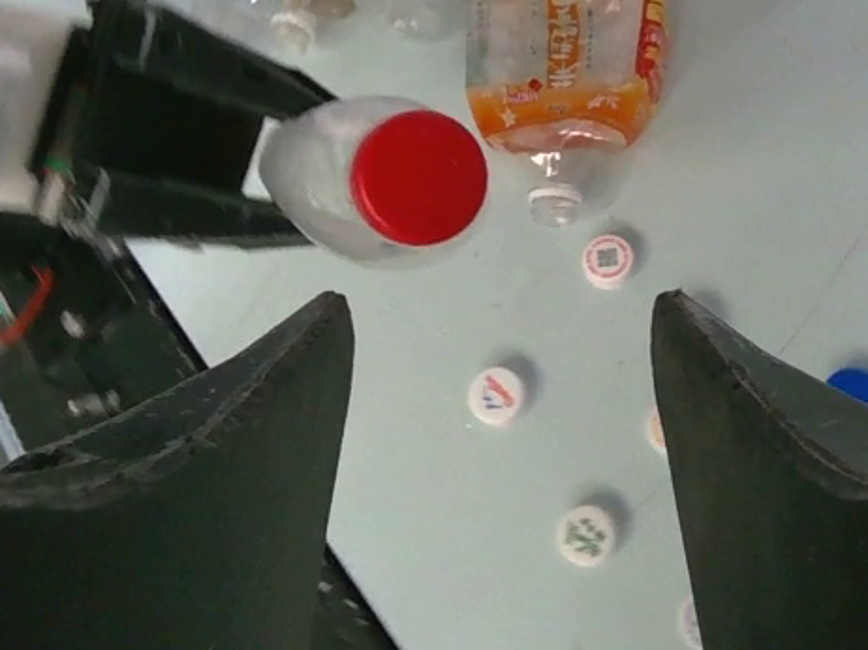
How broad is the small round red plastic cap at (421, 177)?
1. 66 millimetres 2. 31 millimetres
2

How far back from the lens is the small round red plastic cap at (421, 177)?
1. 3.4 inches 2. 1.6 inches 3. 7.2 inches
3

